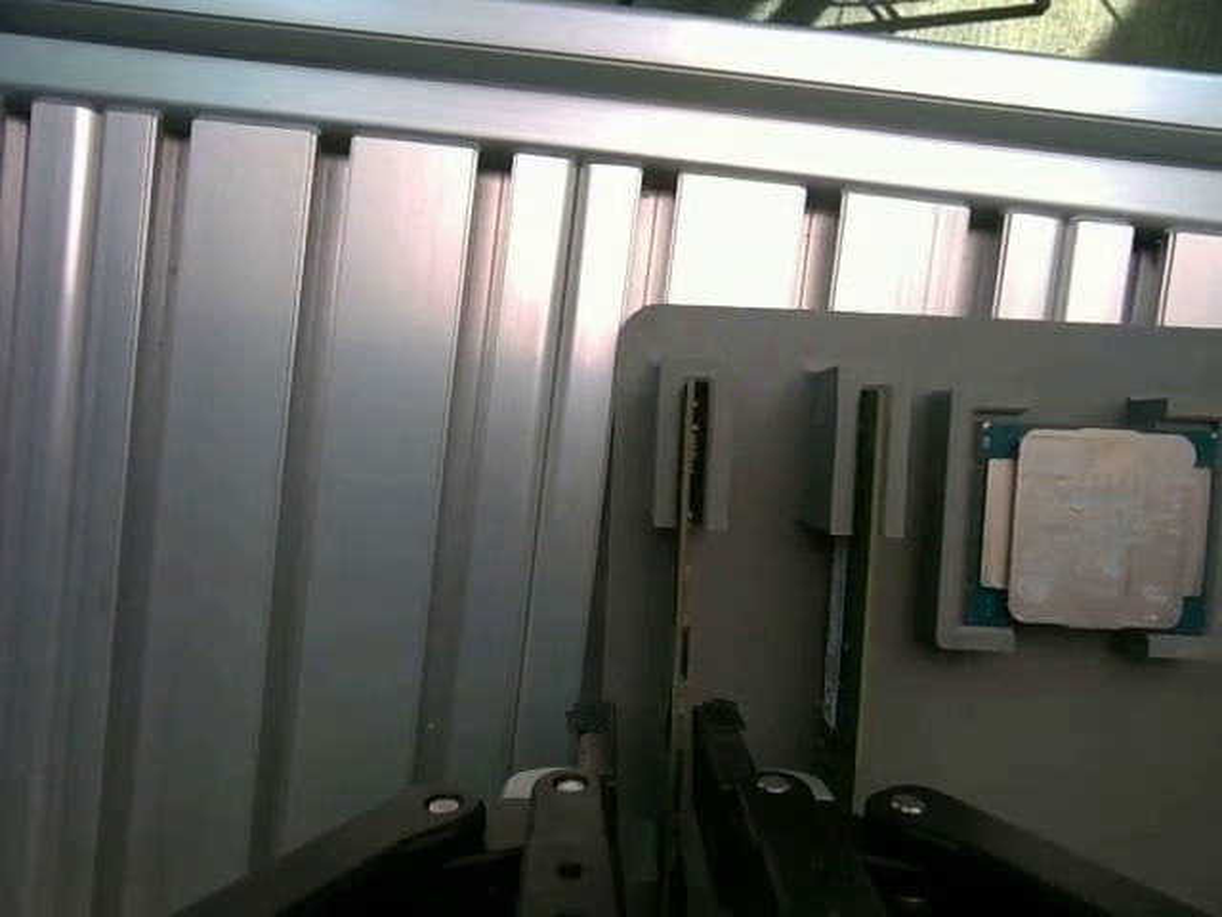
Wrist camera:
object width the square silver processor at 1100,526: 1.7 inches
the ram at 684,572 camera depth: 6.3 inches
real distance the grey holder at 764,383 to the ram at 684,572: 1.9 inches
